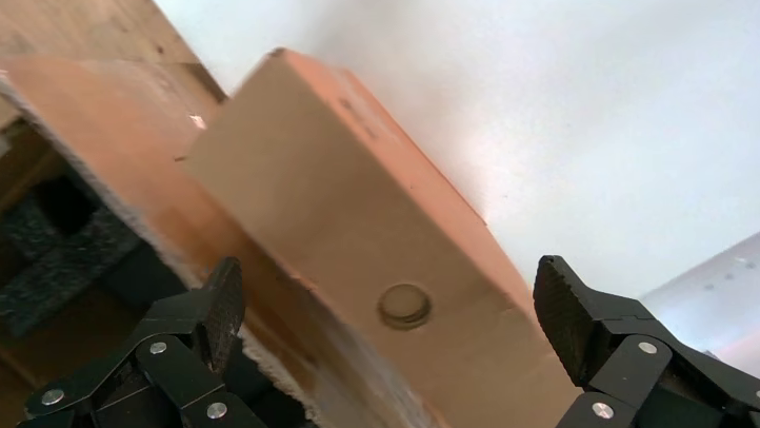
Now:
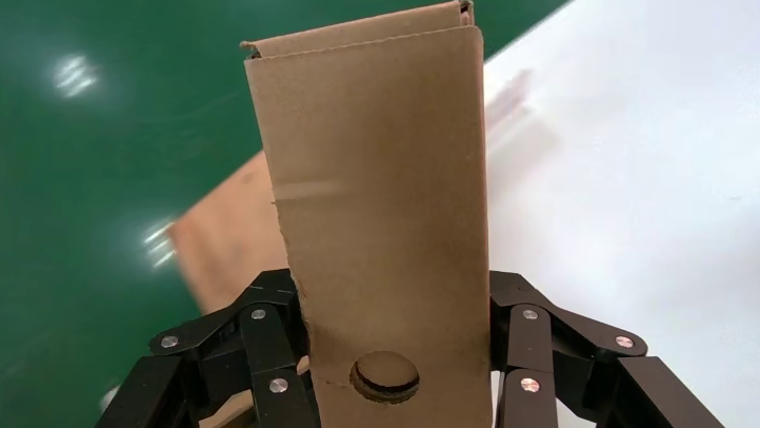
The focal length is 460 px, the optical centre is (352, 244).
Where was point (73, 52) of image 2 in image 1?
out of view
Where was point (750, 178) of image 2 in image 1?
out of view
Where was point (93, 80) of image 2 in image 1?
out of view
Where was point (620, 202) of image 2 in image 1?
out of view
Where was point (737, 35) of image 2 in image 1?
out of view
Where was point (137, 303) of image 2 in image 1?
out of view
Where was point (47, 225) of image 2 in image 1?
out of view
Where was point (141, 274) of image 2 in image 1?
out of view
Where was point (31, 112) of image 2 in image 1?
out of view
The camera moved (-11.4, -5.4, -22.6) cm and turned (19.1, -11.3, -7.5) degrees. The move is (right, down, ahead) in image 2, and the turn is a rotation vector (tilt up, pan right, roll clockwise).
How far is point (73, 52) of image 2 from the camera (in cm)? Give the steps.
Same point in image 1: out of view, so can't triangulate
Estimated depth ~ 69.3 cm
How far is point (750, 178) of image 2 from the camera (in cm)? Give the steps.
Same point in image 1: out of view, so can't triangulate
Estimated depth ~ 51.8 cm
